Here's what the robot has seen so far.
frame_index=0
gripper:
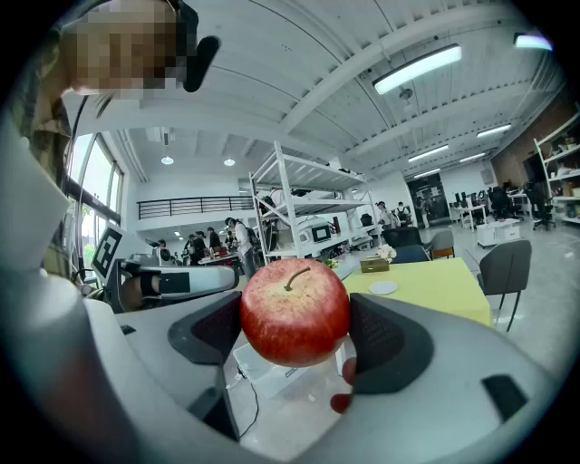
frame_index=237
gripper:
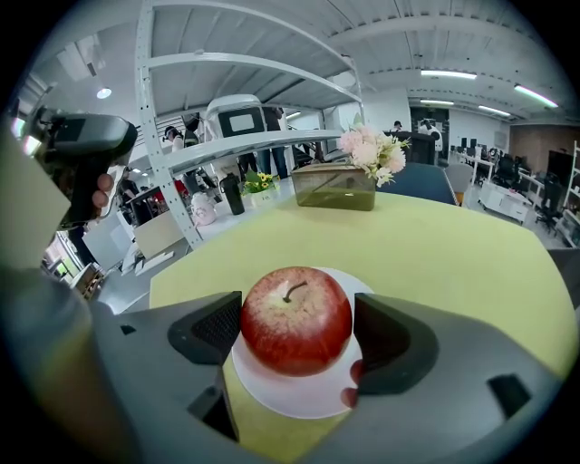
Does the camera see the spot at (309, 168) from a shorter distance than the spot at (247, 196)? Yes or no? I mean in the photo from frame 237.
yes
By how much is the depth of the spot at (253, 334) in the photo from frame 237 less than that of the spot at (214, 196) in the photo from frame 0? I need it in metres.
5.99
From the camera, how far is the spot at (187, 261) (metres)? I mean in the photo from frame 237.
0.26
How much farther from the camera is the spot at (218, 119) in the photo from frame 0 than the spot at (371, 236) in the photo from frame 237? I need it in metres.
1.06
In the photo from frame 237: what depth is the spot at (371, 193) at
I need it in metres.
0.28
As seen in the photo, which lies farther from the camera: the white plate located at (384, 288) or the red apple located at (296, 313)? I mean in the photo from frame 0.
white plate
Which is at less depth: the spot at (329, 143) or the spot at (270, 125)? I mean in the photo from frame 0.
spot at (270, 125)
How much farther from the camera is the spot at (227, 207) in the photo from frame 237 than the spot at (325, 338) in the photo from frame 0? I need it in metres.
0.80
